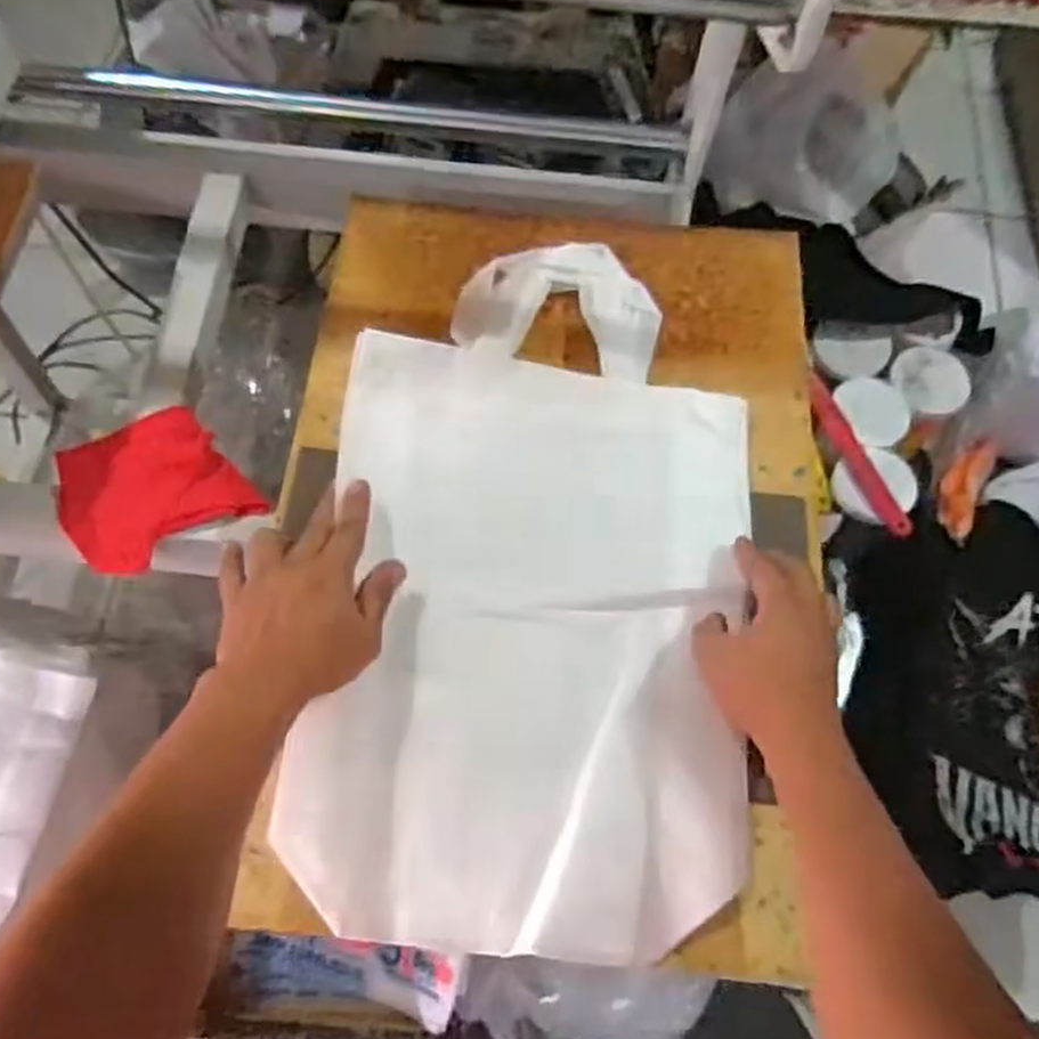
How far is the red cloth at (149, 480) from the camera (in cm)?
73.7
